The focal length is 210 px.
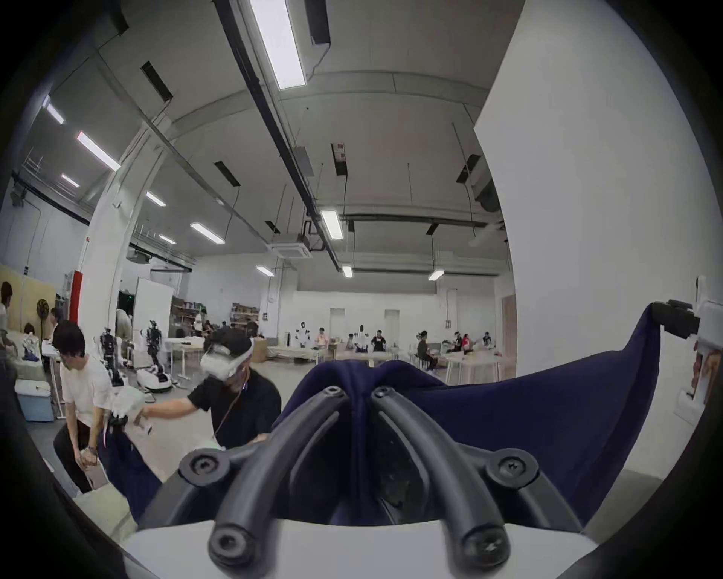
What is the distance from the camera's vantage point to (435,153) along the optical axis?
4208 millimetres

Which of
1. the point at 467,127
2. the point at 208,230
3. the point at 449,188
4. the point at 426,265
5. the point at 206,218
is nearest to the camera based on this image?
the point at 467,127

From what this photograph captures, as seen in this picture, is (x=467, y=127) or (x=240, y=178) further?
(x=240, y=178)

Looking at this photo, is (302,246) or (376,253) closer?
(302,246)

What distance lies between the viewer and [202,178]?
3.445 meters

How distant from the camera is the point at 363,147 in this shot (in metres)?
4.275

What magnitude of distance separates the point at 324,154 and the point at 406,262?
256.14 inches

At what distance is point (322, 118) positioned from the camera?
3.401 meters

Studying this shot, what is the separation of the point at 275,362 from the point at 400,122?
7.878 meters

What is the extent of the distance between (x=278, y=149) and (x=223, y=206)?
3.356m

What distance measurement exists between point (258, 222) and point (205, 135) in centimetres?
457.1

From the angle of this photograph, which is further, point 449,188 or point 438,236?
point 438,236

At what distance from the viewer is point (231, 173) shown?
4.744m

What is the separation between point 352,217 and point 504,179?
11.708 ft

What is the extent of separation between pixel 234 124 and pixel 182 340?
5008mm

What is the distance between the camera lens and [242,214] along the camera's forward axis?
695.8 centimetres

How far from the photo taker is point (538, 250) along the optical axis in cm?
88.5

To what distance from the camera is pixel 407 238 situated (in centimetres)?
894.6

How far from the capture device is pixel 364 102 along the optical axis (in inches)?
118.75

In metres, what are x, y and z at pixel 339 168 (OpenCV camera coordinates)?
(-0.572, -3.166, 4.977)

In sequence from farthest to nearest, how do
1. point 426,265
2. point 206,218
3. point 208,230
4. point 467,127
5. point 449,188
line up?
point 426,265 → point 206,218 → point 449,188 → point 208,230 → point 467,127

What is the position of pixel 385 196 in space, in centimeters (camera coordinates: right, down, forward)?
(71.4, -283.6, 610.2)

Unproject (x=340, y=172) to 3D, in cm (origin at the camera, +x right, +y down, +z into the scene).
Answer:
(-56.8, -313.1, 515.6)
